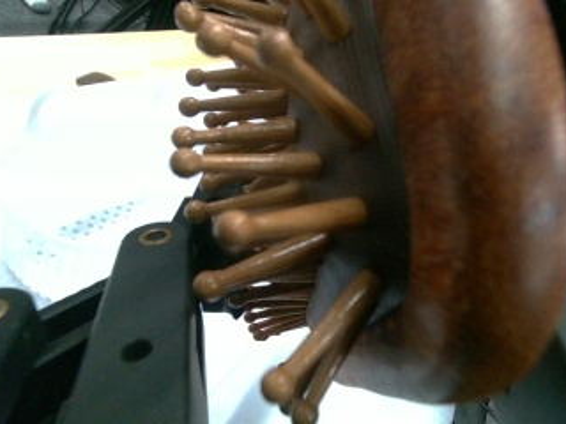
Question: Find the depth of the ball-tipped bristles at pixel column 262, row 163. In inches, please. Reply in plain English.
Answer: The depth of the ball-tipped bristles at pixel column 262, row 163 is 3.0 inches.

Question: Estimate depth: the spot at column 347, row 308. In inches, please. Reply in plain English.
Answer: The camera's distance to the spot at column 347, row 308 comes out to 2.6 inches.

Question: What's the depth to the spot at column 312, row 196, in inches? Reply in plain English.
Answer: The camera sees the spot at column 312, row 196 at a depth of 3.2 inches.

Question: What is the distance between the camera and the spot at column 105, row 175, in inches? Reply in plain English.
Answer: From the lens, the spot at column 105, row 175 is about 13.5 inches away.

